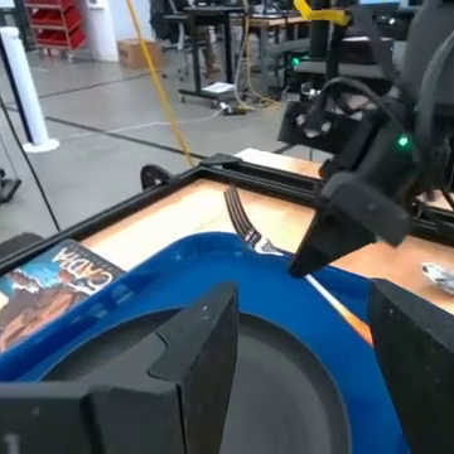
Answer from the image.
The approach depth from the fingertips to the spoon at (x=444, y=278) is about 35.5 cm.
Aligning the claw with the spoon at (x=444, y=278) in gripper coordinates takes 21.0 cm right and 16.9 cm down.
